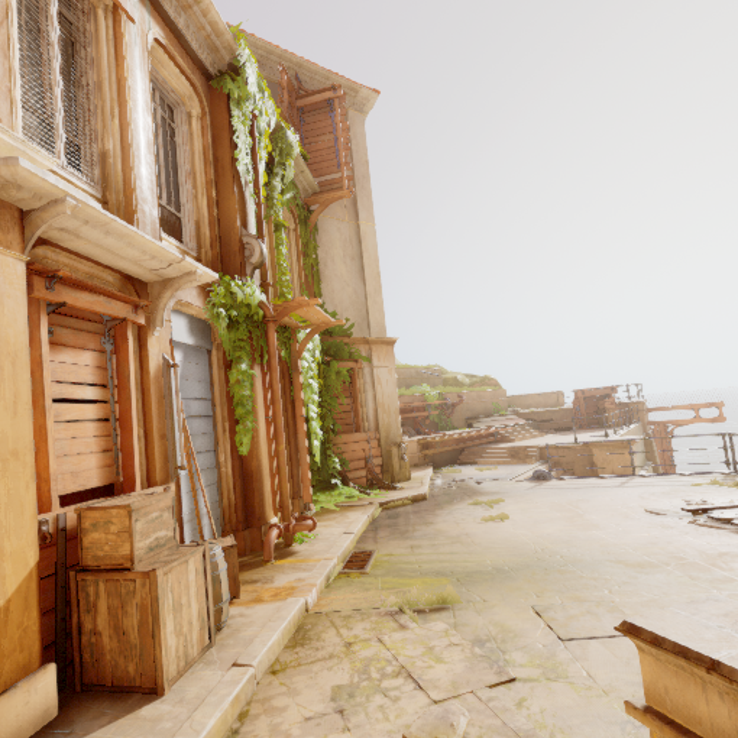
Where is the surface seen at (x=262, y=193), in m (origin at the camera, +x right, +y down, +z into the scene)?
(-2.26, -3.66, 9.71)

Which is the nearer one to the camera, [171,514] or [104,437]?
[171,514]

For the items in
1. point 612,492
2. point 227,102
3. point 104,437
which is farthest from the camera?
point 612,492

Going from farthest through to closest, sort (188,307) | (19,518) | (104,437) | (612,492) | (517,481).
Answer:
(517,481) → (612,492) → (188,307) → (104,437) → (19,518)

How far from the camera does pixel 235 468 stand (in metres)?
7.60

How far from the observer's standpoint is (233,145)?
8.41 meters

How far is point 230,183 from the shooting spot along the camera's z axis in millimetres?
8244

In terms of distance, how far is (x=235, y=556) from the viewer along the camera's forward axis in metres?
5.49

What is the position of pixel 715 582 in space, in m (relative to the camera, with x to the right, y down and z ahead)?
(3.90, 2.43, 5.45)

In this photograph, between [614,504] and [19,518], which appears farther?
[614,504]

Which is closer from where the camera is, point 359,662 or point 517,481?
point 359,662

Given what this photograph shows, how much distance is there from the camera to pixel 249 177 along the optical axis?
852 centimetres

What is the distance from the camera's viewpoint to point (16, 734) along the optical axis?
2.99 m

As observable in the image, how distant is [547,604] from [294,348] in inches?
298

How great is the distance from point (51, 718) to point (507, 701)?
137 inches

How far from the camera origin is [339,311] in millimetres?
14320

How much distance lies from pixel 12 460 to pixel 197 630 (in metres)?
2.20

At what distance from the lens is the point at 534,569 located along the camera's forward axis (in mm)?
6277

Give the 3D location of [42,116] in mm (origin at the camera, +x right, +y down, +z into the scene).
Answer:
(-3642, -2800, 5013)

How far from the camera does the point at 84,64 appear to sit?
18.3 ft

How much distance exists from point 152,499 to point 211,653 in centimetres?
156

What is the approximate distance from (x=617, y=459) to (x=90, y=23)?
17.7 metres

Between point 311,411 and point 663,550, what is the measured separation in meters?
7.46
